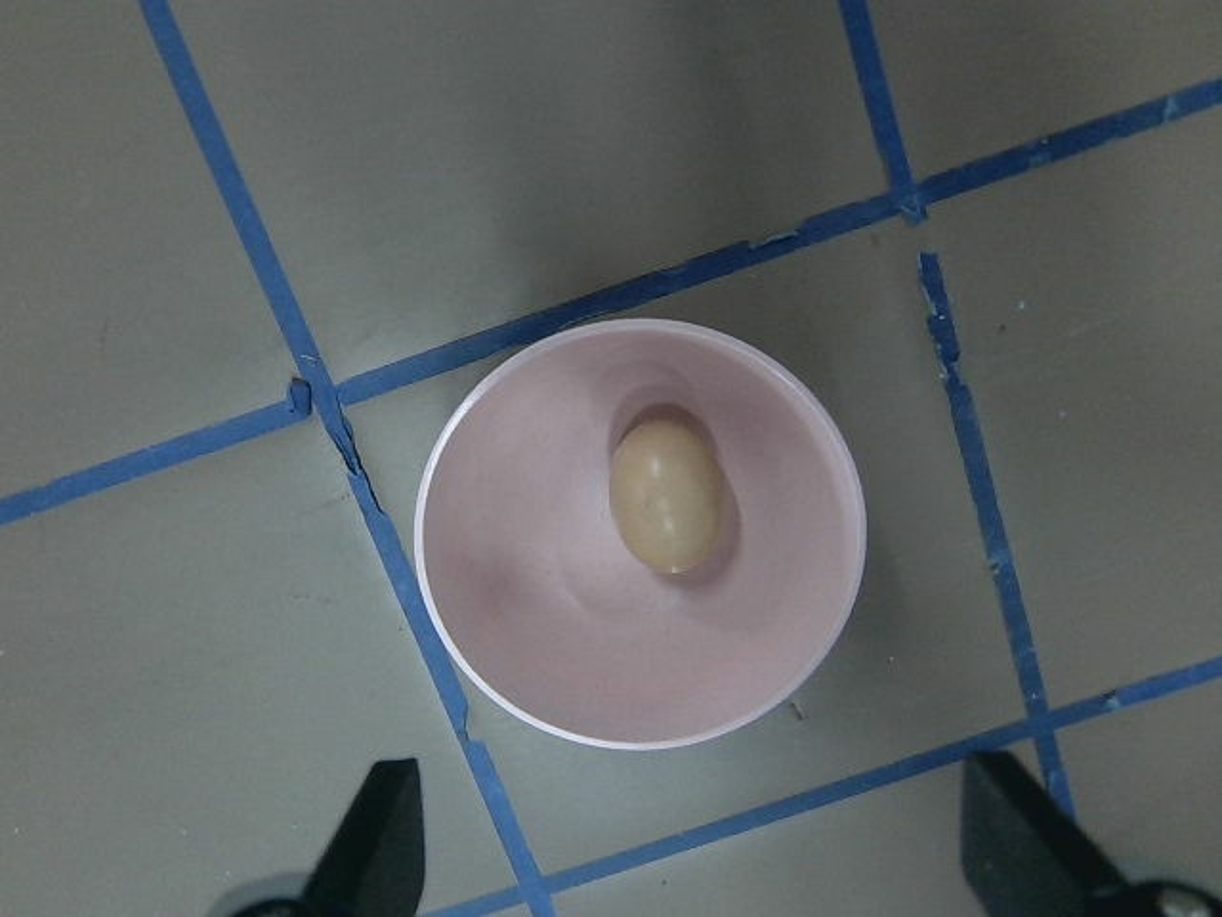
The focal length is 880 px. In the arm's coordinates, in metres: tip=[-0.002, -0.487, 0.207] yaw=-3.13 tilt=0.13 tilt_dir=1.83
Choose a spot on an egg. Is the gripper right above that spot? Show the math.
Egg: pixel (669, 482)
Where the gripper would land: (634, 514)
Gap right in the image ≈ 0.012 m
Gap up in the image ≈ 0.012 m
Image right, in the arm's axes = (cos(yaw), sin(yaw)) = (cos(-3.13), sin(-3.13)) = (-1.000, -0.012)
Image up, in the arm's axes = (-sin(yaw), cos(yaw)) = (0.012, -1.000)
Move = gap right × image right + gap up × image up = 0.012 × (-1.000, -0.012) + 0.012 × (0.012, -1.000) = (-0.012, -0.012) m
New position = tip + move = (-0.002, -0.487) + (-0.012, -0.012) = (-0.014, -0.499) m
Distance to move = √((-0.012)² + (-0.012)²) = 0.017 m
Lined up (within 0.02 m)? 0.017 < 0.02, so yes
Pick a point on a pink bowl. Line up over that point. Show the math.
Pink bowl: pixel (613, 654)
Where the gripper would land: (634, 514)
Gap right in the image ≈ -0.009 m
Gap up in the image ≈ -0.058 m
Image right, in the arm's axes = (cos(yaw), sin(yaw)) = (cos(-3.13), sin(-3.13)) = (-1.000, -0.012)
Image up, in the arm's axes = (-sin(yaw), cos(yaw)) = (0.012, -1.000)
Move = gap right × image right + gap up × image up = -0.009 × (-1.000, -0.012) + (-0.058) × (0.012, -1.000) = (0.008, 0.058) m
New position = tip + move = (-0.002, -0.487) + (0.008, 0.058) = (0.006, -0.429) m
Distance to move = √(0.008² + 0.058²) = 0.059 m
Lined up before moving (within 0.02 m)? 0.059 ≥ 0.02, so no
